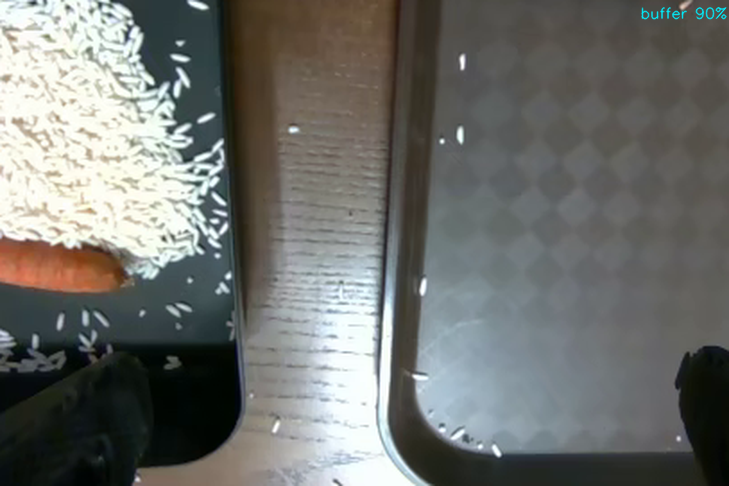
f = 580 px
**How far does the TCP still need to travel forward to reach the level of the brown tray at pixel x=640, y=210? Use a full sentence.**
Counting only the direction the gripper points, the brown tray at pixel x=640, y=210 is ahead of the jaw tips by 4.7 in.

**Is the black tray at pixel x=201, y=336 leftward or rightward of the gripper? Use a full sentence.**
The side of the gripper that the black tray at pixel x=201, y=336 is on is the left.

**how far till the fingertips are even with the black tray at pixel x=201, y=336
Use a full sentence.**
The black tray at pixel x=201, y=336 lies ahead of the gripper tips, along the gripper axis, by 3.8 in.

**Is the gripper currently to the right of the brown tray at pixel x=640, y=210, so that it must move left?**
No

